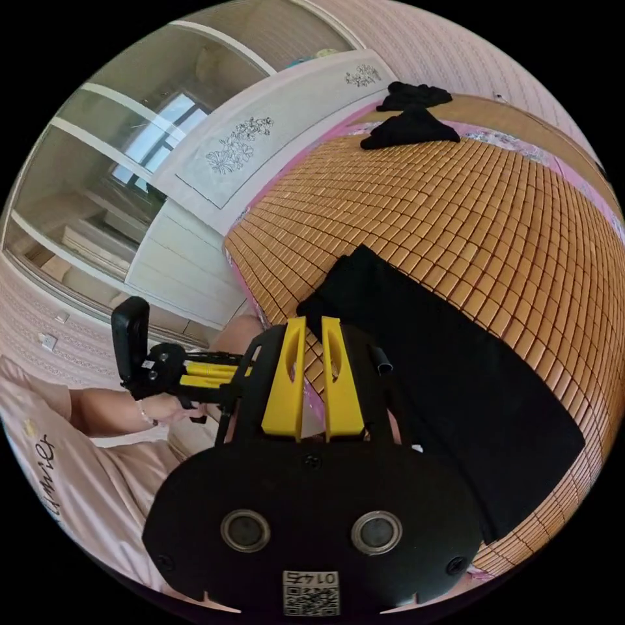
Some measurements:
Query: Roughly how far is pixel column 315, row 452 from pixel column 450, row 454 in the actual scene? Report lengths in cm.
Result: ~18.6 centimetres
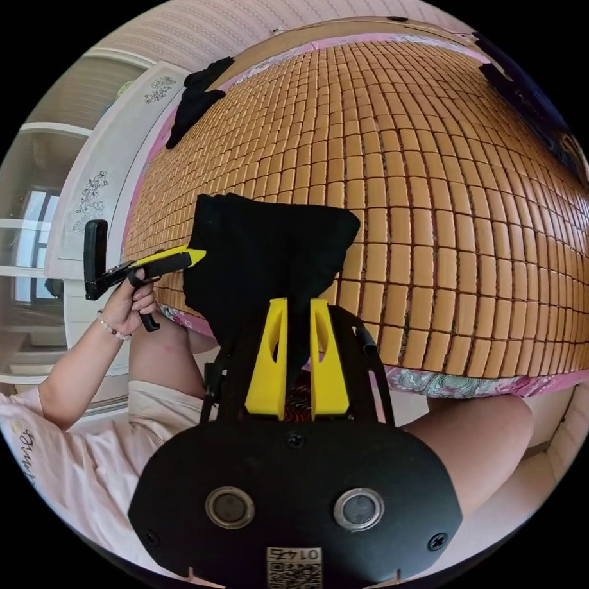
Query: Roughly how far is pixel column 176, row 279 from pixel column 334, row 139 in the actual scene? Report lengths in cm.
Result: ~39.2 centimetres
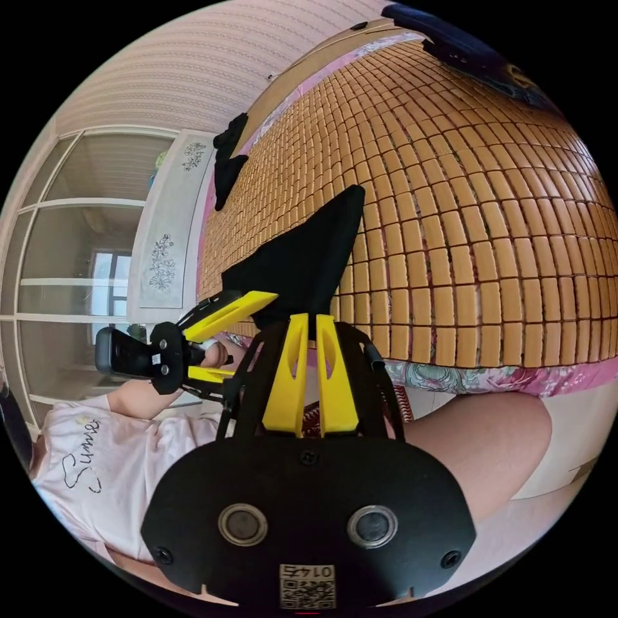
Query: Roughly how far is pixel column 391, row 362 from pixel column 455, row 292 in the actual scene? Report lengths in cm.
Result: ~10.6 centimetres
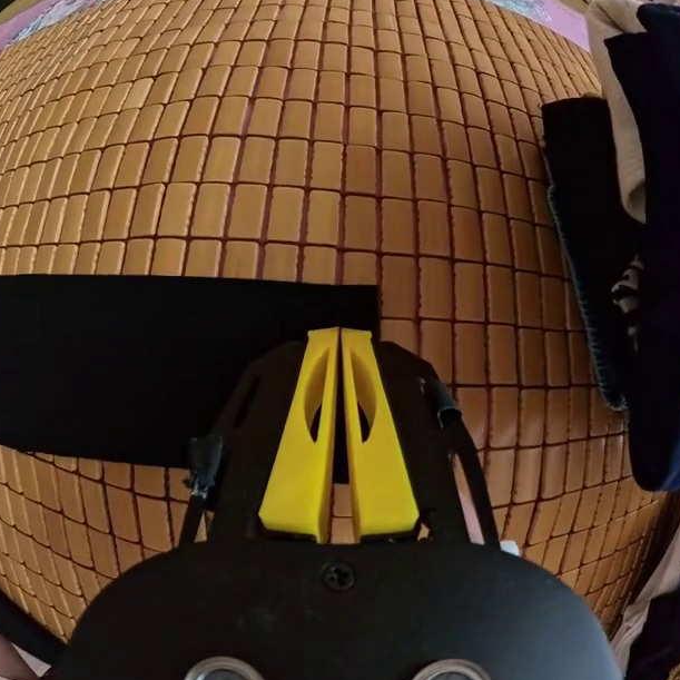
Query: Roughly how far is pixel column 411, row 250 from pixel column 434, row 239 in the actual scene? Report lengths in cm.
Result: ~1.8 centimetres
